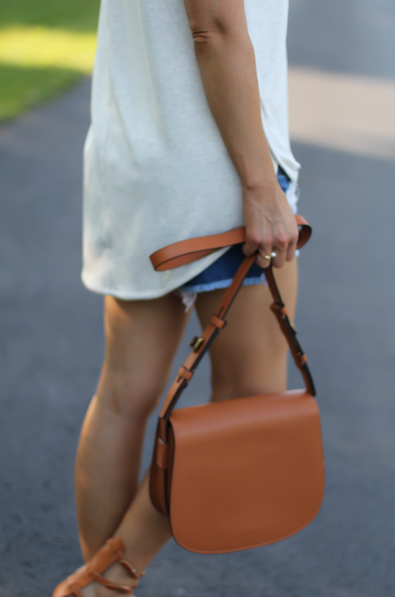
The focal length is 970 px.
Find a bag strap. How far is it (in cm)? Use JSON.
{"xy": [217, 319], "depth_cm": 141.4}
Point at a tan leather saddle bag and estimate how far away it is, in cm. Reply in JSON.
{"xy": [236, 440], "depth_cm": 145.3}
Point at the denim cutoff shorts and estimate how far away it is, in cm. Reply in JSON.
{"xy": [230, 261], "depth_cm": 143.1}
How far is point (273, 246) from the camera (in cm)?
139.3
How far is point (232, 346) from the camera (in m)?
1.491
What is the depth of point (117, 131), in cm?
143.1
